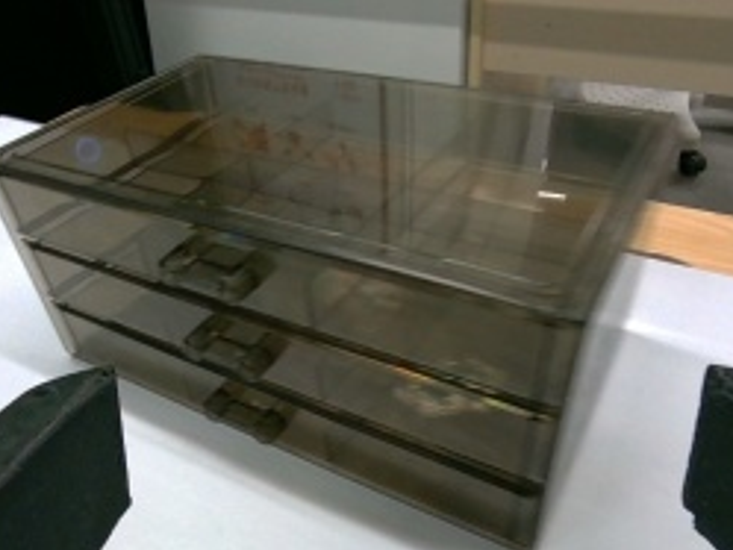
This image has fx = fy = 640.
Question: What's the minimum gripper opening that fits around the drawer box at (316, 275)? Measure in m. Tell me briefly.
Answer: 0.160 m or so.

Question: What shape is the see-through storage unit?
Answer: It is a rectangular box shape.

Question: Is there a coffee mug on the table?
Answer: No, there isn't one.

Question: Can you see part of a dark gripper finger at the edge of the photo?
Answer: Yes, dark gripper fingers show at the lower left and right edges.

